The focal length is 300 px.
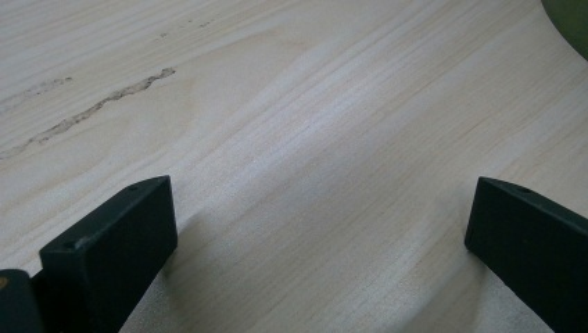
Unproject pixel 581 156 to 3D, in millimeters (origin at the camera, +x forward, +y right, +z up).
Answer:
(115, 110, 4)

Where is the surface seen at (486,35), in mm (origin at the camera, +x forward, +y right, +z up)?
(142, 91, 62)

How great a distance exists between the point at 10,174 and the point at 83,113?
0.033m

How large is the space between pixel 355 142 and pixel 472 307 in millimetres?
66

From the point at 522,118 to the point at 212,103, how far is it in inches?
4.98

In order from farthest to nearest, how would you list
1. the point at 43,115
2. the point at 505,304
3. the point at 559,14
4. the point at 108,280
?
1. the point at 559,14
2. the point at 43,115
3. the point at 505,304
4. the point at 108,280

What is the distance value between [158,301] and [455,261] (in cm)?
9.5

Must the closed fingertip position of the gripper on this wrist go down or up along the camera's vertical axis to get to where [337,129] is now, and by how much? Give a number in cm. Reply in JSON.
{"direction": "up", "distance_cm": 2.2}

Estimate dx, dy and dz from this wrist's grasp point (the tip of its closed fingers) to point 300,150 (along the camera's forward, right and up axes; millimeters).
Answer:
(1, -7, 14)

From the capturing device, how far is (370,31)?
142 millimetres

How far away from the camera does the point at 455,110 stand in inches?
4.84

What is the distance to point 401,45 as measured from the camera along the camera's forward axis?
139 mm

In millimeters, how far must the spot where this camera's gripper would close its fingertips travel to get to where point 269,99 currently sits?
42

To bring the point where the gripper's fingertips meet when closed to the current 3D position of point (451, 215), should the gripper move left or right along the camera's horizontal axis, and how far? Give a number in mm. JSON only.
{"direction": "right", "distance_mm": 45}

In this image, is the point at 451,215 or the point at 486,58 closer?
the point at 451,215

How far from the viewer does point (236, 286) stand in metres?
0.094

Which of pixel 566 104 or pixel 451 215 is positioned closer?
pixel 451 215

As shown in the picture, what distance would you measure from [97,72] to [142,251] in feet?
0.331

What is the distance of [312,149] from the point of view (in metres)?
0.115

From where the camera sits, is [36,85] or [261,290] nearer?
[261,290]

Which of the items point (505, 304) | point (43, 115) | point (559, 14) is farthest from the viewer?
point (559, 14)

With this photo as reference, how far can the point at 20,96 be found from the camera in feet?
0.413

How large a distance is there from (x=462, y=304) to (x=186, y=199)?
0.316ft

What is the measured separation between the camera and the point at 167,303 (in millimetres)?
92

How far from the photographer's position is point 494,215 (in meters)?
0.079

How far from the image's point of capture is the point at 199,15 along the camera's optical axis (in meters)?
0.147

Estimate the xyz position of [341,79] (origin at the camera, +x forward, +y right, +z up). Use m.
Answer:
(0.130, 0.021, 0.037)
